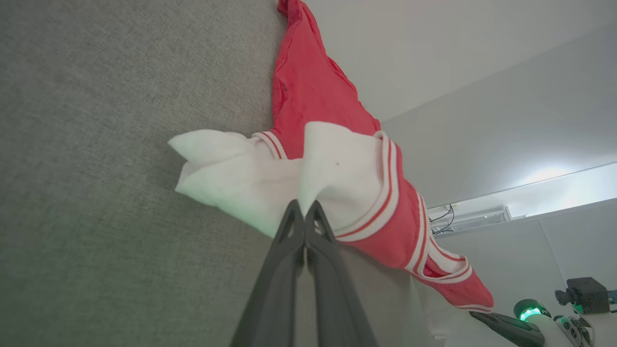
<question>what depth is the garment located at (313,96) at
A: 266 millimetres
B: 398 millimetres
C: 598 millimetres
D: 897 millimetres</question>
<answer>A</answer>
<question>At what distance from the camera does pixel (81,237) appear?
A: 96 millimetres
B: 208 millimetres</question>
<answer>A</answer>
<question>How far is pixel (192,111) away from the garment located at (313,96)?
A: 149 millimetres
B: 291 millimetres</question>
<answer>A</answer>
<question>does pixel (192,111) exceed 90 millimetres in distance from the camera
A: Yes
B: No</question>
<answer>A</answer>
